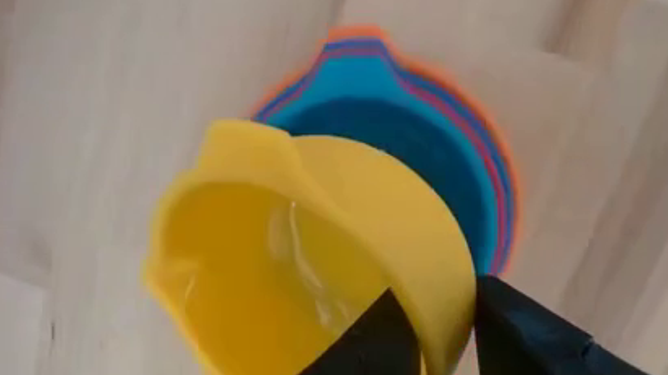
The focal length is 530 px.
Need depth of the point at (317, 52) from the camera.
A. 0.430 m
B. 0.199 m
B.
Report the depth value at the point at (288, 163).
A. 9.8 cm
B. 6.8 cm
A.
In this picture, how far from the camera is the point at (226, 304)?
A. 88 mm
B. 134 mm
B.
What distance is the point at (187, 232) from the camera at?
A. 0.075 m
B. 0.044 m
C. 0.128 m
C.
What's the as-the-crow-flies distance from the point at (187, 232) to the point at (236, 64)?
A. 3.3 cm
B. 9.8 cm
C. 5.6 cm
B.
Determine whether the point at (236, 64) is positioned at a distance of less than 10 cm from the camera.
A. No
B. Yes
A.
